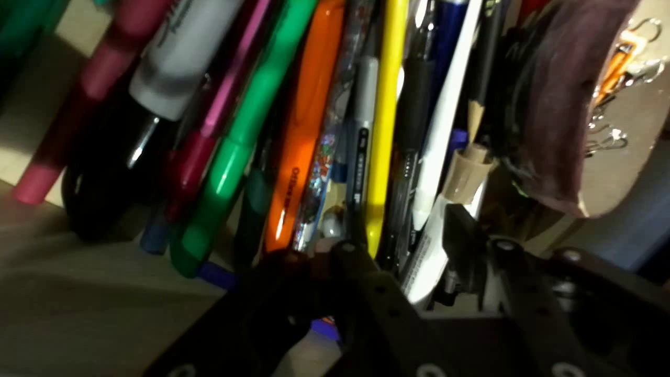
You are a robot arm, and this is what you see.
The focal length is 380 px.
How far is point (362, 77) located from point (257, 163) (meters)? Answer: 0.052 m
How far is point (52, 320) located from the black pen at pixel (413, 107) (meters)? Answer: 0.134 m
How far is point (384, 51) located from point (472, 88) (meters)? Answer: 0.052 m
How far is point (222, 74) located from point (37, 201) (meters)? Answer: 0.069 m
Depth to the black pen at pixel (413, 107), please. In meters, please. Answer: 0.153 m
